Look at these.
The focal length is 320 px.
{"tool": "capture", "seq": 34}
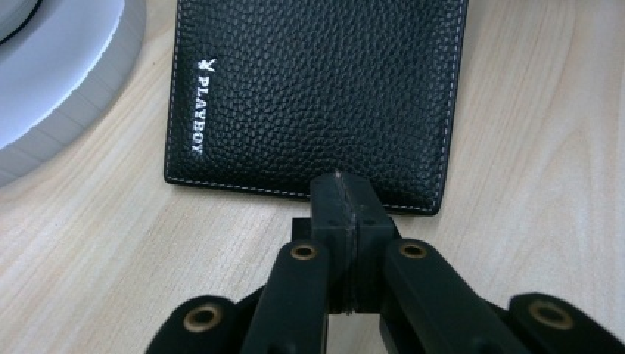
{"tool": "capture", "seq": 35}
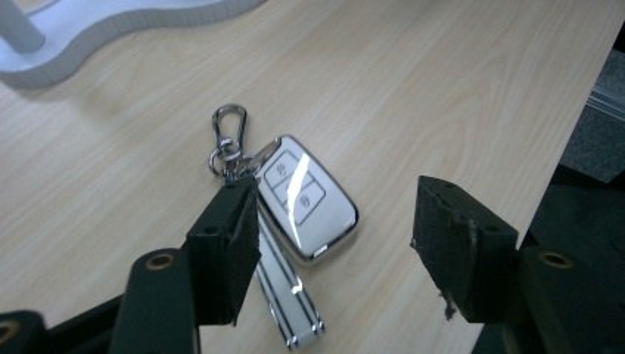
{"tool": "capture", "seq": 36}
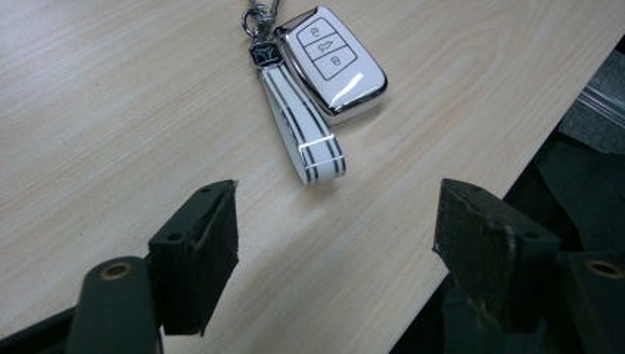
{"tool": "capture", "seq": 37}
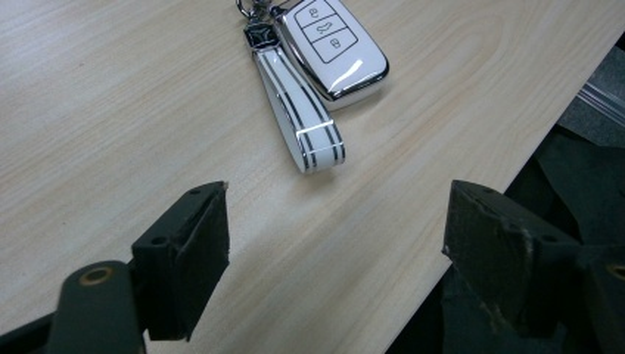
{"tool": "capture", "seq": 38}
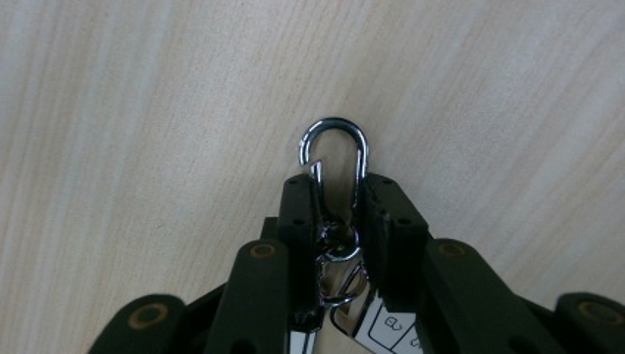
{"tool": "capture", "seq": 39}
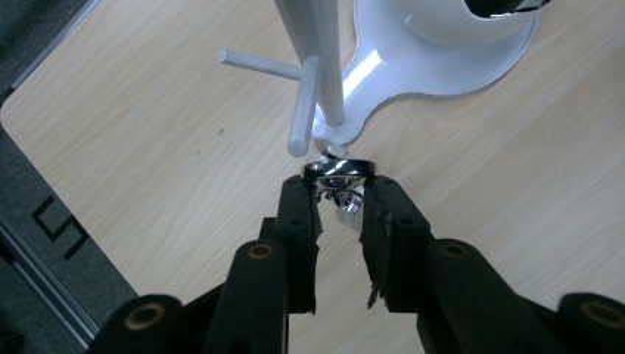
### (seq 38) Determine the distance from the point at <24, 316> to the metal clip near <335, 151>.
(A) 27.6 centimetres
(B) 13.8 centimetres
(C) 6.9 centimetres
(B)

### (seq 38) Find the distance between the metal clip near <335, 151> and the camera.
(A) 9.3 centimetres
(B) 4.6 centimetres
(A)

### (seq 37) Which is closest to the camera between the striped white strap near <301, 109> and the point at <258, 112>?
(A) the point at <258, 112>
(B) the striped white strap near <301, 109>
(B)

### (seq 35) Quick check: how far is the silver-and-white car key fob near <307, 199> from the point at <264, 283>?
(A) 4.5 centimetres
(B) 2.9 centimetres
(A)

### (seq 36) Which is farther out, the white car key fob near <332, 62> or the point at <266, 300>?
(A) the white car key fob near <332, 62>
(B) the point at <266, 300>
(A)

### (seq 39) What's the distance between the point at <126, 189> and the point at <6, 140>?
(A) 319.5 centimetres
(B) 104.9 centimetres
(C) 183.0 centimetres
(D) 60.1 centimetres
(B)

